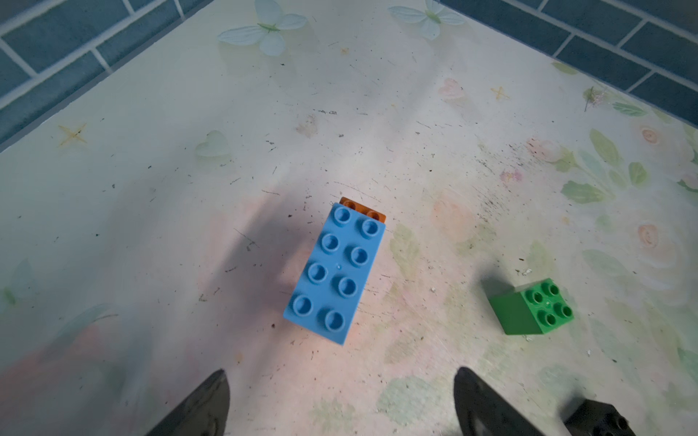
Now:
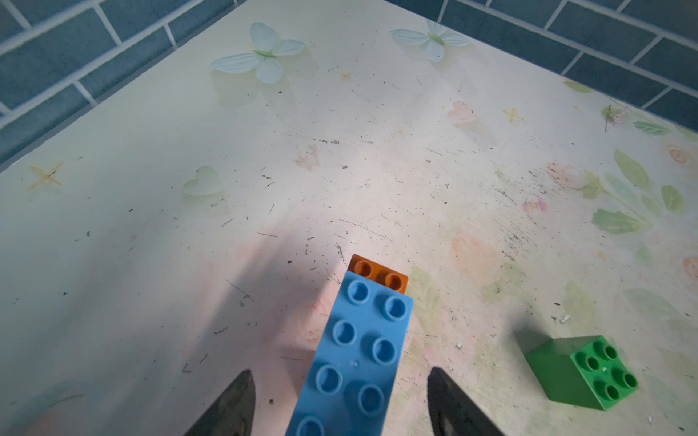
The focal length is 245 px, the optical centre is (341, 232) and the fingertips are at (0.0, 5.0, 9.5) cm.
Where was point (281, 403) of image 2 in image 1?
[281, 328]
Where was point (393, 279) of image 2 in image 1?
[373, 214]
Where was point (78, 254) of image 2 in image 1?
[105, 203]
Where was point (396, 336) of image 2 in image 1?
[370, 247]
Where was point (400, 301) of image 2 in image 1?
[374, 224]
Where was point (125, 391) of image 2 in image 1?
[152, 313]
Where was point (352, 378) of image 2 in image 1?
[335, 274]
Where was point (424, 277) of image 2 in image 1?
[407, 232]
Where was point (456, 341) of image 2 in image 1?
[431, 285]
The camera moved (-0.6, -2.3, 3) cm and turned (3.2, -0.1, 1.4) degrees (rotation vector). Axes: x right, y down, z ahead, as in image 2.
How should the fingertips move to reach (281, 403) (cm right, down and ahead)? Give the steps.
Same point in image 1: (281, 328)
Lens distortion: small
Corrected for the turn = (281, 328) rotated by (-3.2, 0.1, -1.4) degrees = (283, 346)
Parallax in y = 346 − 403 = -57 px
Pixels from centre = 346 − 232 = 114 px
Depth = (focal length × move down − pixels from centre × move ahead) ÷ parallax = (245 × (-2.3) − 114 × 3) ÷ (-57) = (-563.5 − 342) ÷ (-57) = -905.5 ÷ (-57) = 15.9 cm
Right of the camera ≈ -3.8 cm
Down from the camera ≈ 10.3 cm
Offset = (right, down, depth) − fingertips = (-3.8, 10.3, 15.9) − (0.0, 5.0, 9.5) = (-3.8, 5.3, 6.4) cm
Would the fingertips close on that exact spot? no
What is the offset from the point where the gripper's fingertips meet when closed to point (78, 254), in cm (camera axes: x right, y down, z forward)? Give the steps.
Same point in image 1: (105, 203)
Lens distortion: small, but non-square pixels can throw off triangulation
Depth ≈ 19.1 cm
Right of the camera ≈ -20.5 cm
Down from the camera ≈ 1.5 cm
Offset = (right, down, depth) − fingertips = (-20.5, 1.5, 19.1) − (0.0, 5.0, 9.5) = (-20.5, -3.5, 9.6) cm
Would the fingertips close on that exact spot? no
